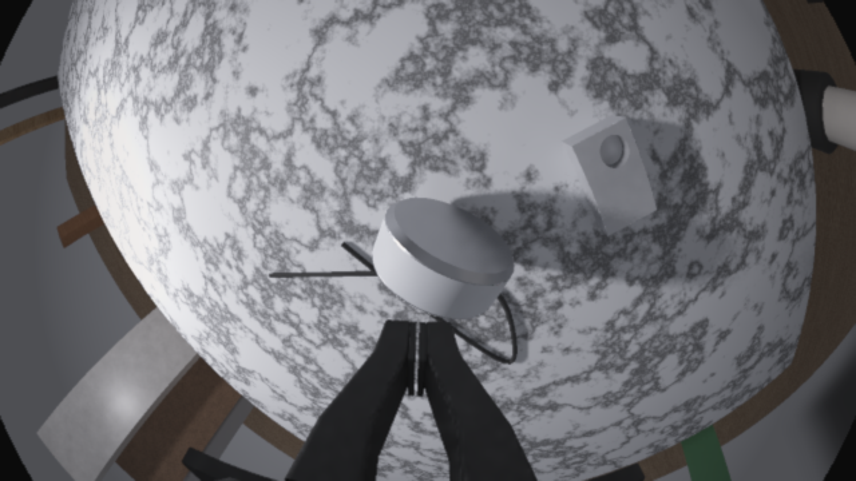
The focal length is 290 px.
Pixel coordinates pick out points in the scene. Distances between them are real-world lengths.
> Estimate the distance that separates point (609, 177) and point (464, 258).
0.11 m.
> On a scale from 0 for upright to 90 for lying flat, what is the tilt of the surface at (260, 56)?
90°.
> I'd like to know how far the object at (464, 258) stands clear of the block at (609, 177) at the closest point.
0.07 m.
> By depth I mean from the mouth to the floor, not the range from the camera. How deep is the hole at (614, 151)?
0.01 m.
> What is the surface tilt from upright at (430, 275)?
84°.
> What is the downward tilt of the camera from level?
61°.
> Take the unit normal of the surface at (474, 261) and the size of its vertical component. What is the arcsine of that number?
0°.
